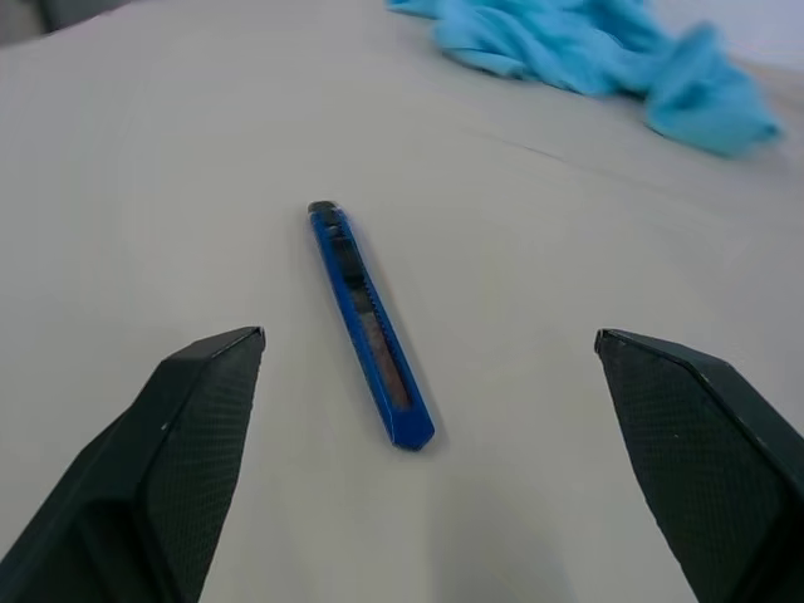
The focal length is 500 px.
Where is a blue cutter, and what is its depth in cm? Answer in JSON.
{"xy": [400, 405], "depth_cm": 15.9}
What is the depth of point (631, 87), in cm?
42.2
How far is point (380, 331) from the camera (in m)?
0.181
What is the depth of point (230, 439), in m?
0.086
